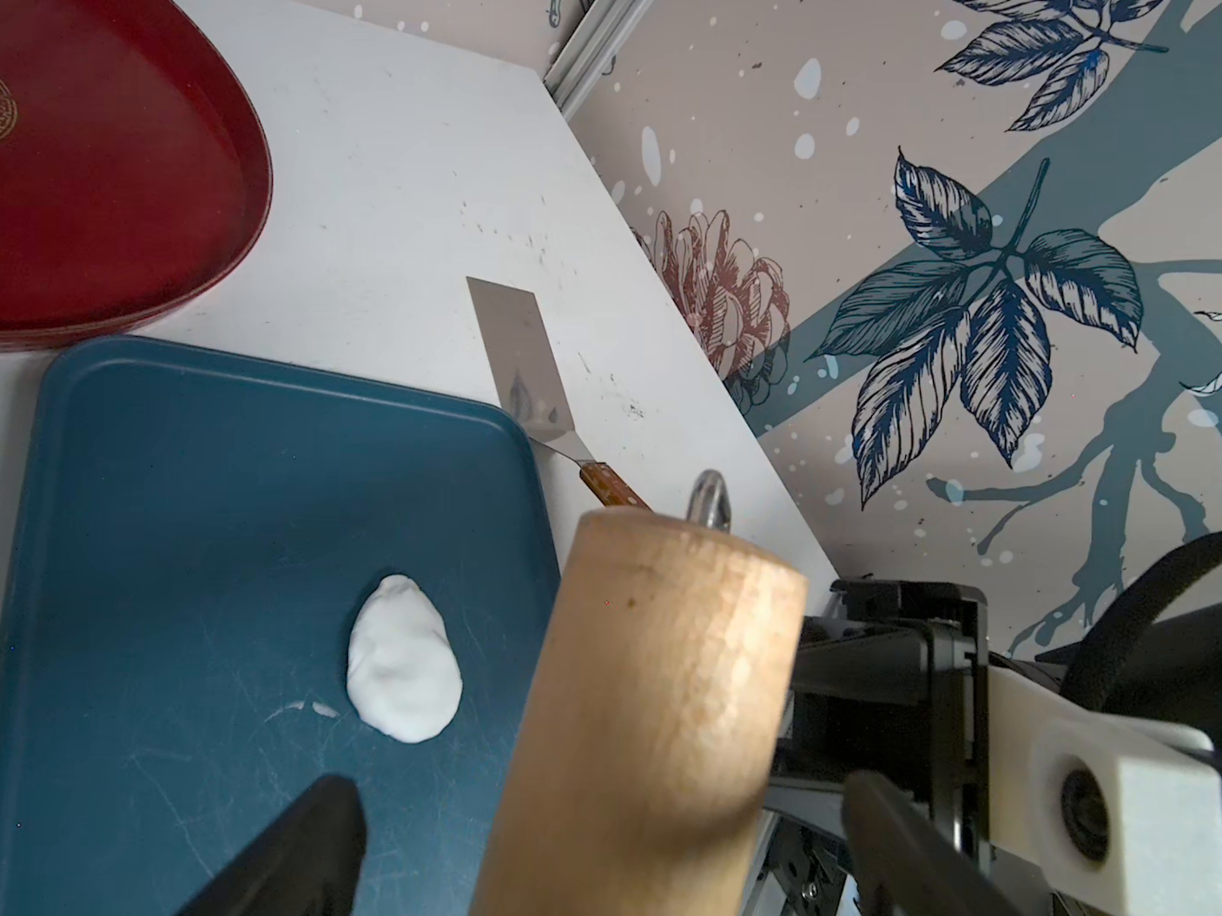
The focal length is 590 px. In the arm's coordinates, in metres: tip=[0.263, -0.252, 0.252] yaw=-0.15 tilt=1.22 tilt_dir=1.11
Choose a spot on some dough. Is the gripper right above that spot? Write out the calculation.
Dough: pixel (403, 661)
Where the gripper would land: (607, 796)
Gap right in the picture: about 0.040 m, ignoring height (the point only appears left of the landing spot because of the viewpoint)
Gap up in the picture: about 0.090 m
Picture right, in the arm's axes = (cos(yaw), sin(yaw)) = (cos(-0.15), sin(-0.15)) = (0.989, -0.149)
Picture up, in the arm's axes = (-sin(yaw), cos(yaw)) = (0.149, 0.989)
Move = gap right * picture right + gap up * picture up = 0.040 * (0.989, -0.149) + 0.090 * (0.149, 0.989) = (0.053, 0.083) m
New position = tip + move = (0.263, -0.252) + (0.053, 0.083) = (0.316, -0.169) m
Distance to move = sqrt(0.053^2 + 0.083^2) = 0.098 m
Lined up (within 0.02 m)? 0.098 >= 0.02, so no
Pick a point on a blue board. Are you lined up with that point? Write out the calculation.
Blue board: pixel (189, 542)
Where the gripper would land: (607, 796)
Gap right in the picture: about -0.067 m
Gap up in the picture: about 0.124 m
Picture right, in the arm's axes = (cos(yaw), sin(yaw)) = (cos(-0.15), sin(-0.15)) = (0.989, -0.149)
Picture up, in the arm's axes = (-sin(yaw), cos(yaw)) = (0.149, 0.989)
Move = gap right * picture right + gap up * picture up = -0.067 * (0.989, -0.149) + 0.124 * (0.149, 0.989) = (-0.048, 0.133) m
New position = tip + move = (0.263, -0.252) + (-0.048, 0.133) = (0.215, -0.119) m
Distance to move = sqrt((-0.048)^2 + 0.133^2) = 0.141 m
Lined up (within 0.02 m)? 0.141 >= 0.02, so no
